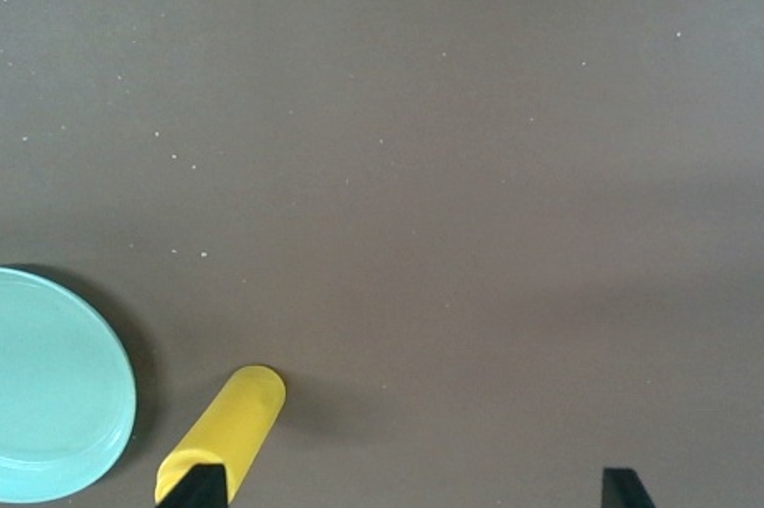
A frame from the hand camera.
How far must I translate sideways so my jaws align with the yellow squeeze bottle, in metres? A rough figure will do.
0.14 meters to the left
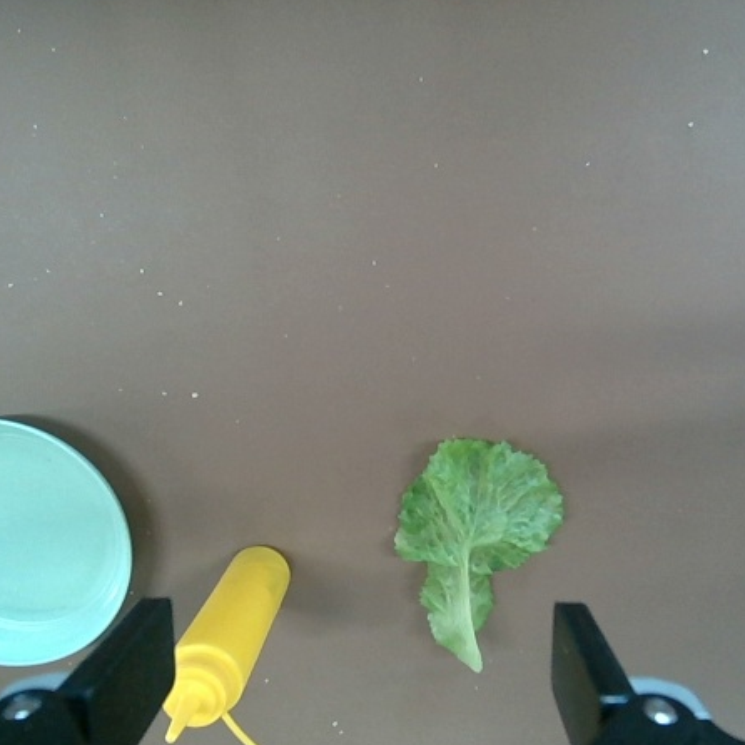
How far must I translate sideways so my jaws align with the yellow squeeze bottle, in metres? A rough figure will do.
0.10 meters to the left
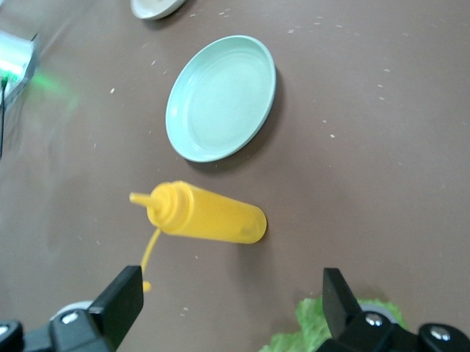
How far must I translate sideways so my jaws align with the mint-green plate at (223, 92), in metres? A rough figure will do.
0.04 meters to the left
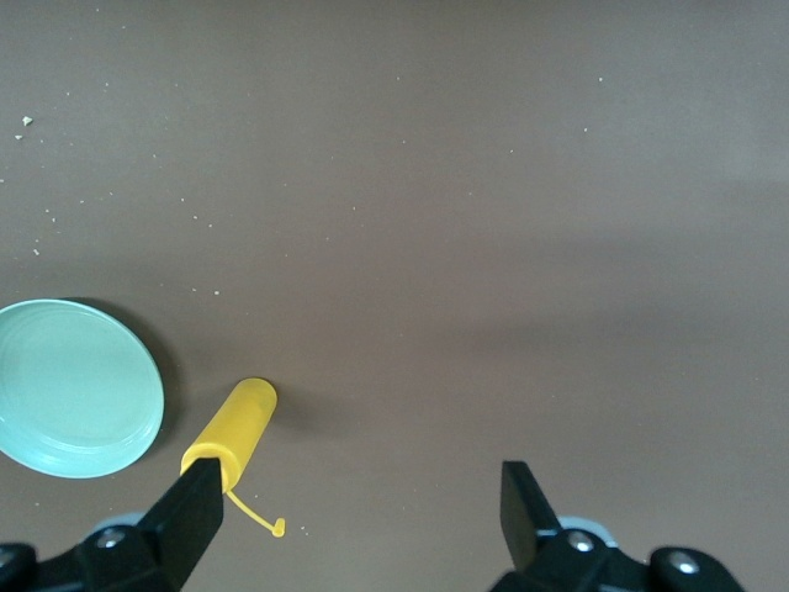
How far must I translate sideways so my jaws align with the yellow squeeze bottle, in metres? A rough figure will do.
0.13 meters to the left
